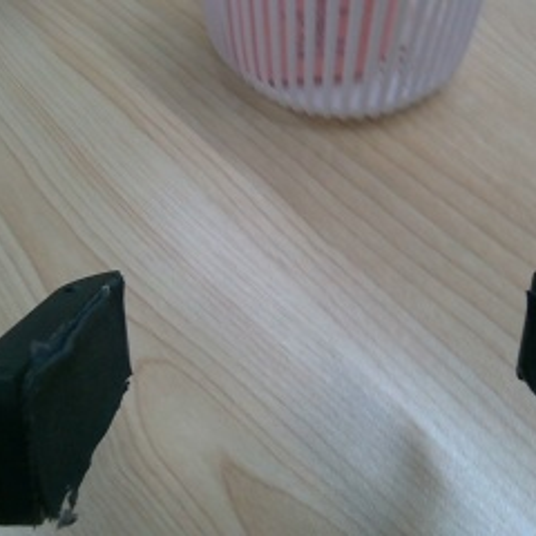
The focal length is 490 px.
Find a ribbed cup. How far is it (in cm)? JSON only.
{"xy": [345, 52], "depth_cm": 17.1}
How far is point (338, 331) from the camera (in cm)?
15.9
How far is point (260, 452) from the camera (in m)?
0.14
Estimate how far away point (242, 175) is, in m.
0.19
